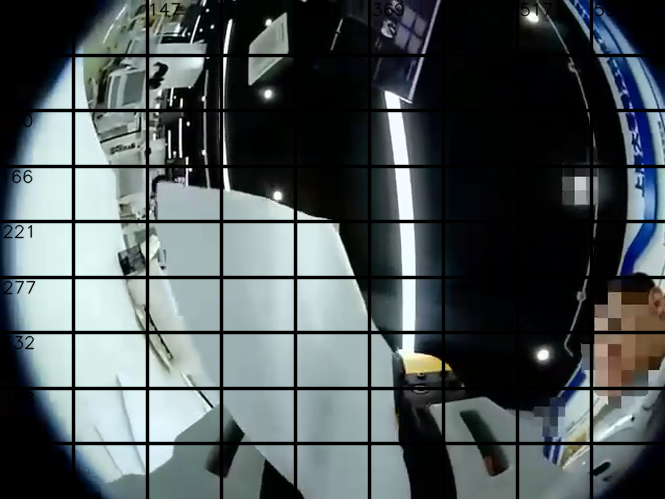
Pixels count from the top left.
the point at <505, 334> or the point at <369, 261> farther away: point at <369, 261>
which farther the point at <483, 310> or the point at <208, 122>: point at <208, 122>
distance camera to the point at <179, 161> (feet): 6
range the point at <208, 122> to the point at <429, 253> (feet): 16
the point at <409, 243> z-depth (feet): 6
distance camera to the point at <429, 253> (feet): 6
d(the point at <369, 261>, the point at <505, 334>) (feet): 5
